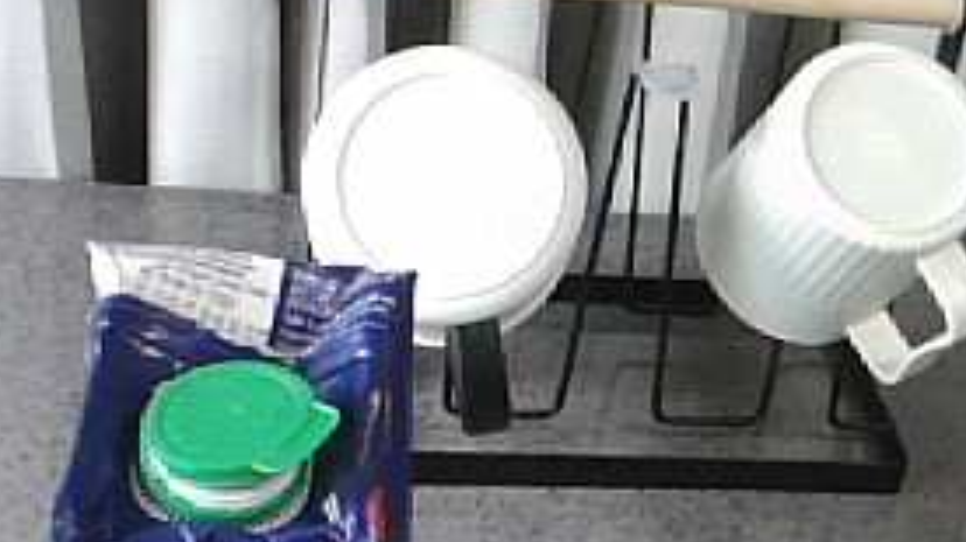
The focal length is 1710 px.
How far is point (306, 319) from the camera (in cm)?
34.7
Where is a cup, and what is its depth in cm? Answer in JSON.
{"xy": [845, 204], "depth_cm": 55.4}
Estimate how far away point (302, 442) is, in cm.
30.7
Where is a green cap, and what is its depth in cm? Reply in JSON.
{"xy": [229, 431], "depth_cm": 30.9}
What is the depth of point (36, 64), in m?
0.72
